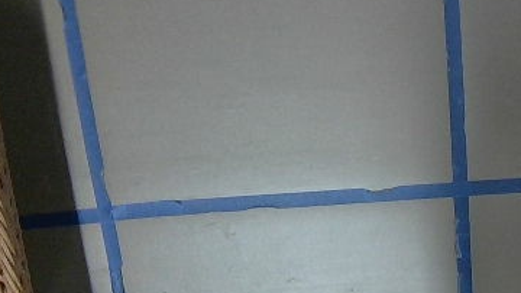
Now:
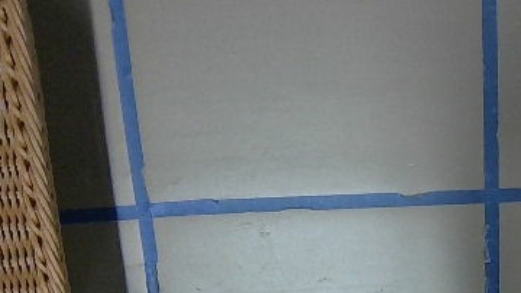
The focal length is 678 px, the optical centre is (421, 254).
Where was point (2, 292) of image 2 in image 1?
out of view
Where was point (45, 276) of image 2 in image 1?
[2, 284]
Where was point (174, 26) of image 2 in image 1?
[128, 23]
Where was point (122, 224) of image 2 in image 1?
[84, 228]
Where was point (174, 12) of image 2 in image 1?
[128, 8]
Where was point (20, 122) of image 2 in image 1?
out of view
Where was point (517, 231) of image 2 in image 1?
[489, 225]
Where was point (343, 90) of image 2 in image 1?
[305, 85]
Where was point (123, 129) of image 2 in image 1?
[81, 131]
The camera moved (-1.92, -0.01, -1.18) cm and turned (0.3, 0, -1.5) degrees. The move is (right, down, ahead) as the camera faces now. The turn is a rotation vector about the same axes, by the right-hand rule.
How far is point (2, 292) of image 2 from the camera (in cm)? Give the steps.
Same point in image 1: out of view, so can't triangulate
Depth ≈ 44.5 cm
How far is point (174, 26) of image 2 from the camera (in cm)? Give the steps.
Same point in image 1: (128, 23)
Lens distortion: small
With the camera's turn undone = (128, 23) rotated by (-0.3, 0, 1.5) degrees = (135, 19)
Disparity in x = 135 - 174 = -39 px
Pixels from centre = 135 - 421 = -286 px
Depth = (focal length · move right - pixels from centre · move ahead) / disparity = (678 · (-1.92) - (-286) · (-1.18)) / (-39) = (-1301.76 - 337.48) / (-39) = -1639.24 / (-39) = 42.0 cm
